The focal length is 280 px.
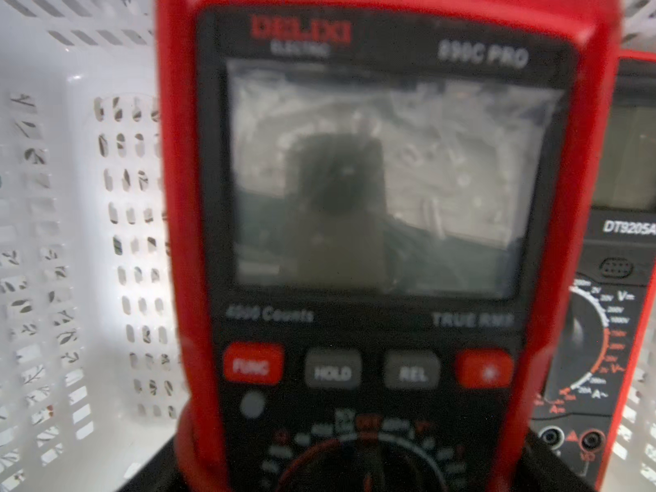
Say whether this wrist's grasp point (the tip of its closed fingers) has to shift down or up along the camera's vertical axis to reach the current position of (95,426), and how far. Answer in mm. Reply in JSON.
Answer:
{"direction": "down", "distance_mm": 45}

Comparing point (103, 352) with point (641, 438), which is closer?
point (641, 438)

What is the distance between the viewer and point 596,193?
0.10 m

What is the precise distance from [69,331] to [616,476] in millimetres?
288

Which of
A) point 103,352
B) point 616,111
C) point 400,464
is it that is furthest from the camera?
point 103,352

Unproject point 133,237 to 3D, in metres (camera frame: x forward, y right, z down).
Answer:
(0.155, -0.103, -0.004)

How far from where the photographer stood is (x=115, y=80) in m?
0.14

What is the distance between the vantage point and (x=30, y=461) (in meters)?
0.14

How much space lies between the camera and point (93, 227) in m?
0.15

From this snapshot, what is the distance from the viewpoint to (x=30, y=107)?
12.9cm

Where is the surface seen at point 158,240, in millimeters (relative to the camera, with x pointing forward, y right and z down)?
(154, -89, -3)

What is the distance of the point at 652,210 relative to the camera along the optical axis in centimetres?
9.4

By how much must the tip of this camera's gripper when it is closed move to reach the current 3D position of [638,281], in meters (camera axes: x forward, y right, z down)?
(0.004, 0.115, -0.037)

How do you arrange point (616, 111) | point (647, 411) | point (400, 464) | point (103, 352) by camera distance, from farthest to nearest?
point (103, 352), point (647, 411), point (616, 111), point (400, 464)

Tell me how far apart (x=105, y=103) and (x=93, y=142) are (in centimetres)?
1.9

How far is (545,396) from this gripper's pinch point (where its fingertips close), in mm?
89

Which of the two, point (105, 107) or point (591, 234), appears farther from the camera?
point (105, 107)

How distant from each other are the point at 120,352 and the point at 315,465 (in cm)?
16.8

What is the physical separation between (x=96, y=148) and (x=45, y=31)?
0.04 meters

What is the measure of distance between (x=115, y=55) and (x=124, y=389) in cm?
17.0

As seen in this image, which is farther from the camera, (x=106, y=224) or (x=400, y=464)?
(x=106, y=224)

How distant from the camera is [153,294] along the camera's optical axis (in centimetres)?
16.2

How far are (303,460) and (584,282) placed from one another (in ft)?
0.39

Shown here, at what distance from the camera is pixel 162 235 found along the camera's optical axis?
0.15 m

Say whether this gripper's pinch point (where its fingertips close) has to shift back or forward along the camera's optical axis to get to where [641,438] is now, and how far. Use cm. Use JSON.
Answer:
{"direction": "forward", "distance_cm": 2.7}

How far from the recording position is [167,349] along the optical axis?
0.17 metres

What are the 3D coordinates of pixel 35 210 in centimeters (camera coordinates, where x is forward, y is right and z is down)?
(13.4, -13.0, -1.5)
